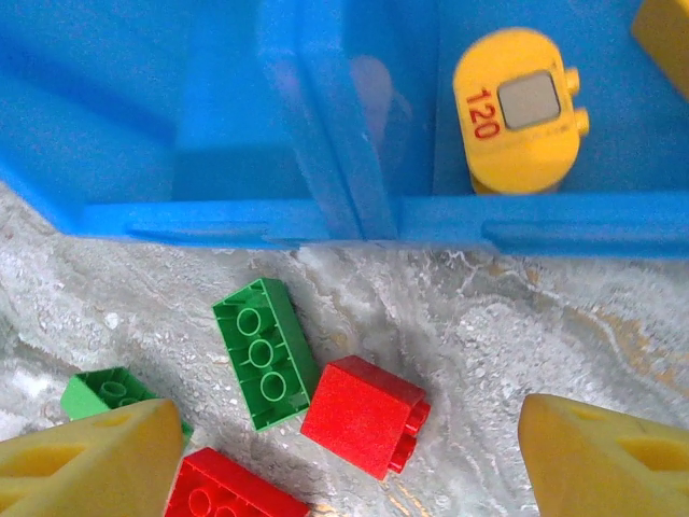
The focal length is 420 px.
Operator: How much farther than the red lego located at [364, 416] is the green lego located at [264, 351] from the camera?
Robot: 3.8 cm.
Operator: How much farther than the point at [572, 253] is the point at [443, 388] from the camera?
Robot: 3.8 cm.
Operator: The red lego located at [364, 416] and the green lego located at [264, 351]: distance?
Robot: 6.2 cm.
